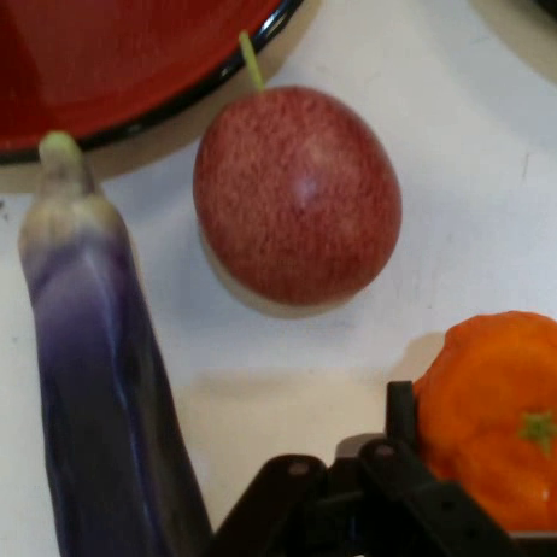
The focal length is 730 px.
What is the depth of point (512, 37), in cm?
26.2
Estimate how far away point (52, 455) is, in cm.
21.9
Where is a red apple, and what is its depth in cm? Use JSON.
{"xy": [299, 199], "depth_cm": 20.4}
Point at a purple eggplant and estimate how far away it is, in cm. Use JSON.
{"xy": [130, 512], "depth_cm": 21.5}
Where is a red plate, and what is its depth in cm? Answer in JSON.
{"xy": [92, 69], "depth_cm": 26.1}
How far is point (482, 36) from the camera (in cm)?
26.2
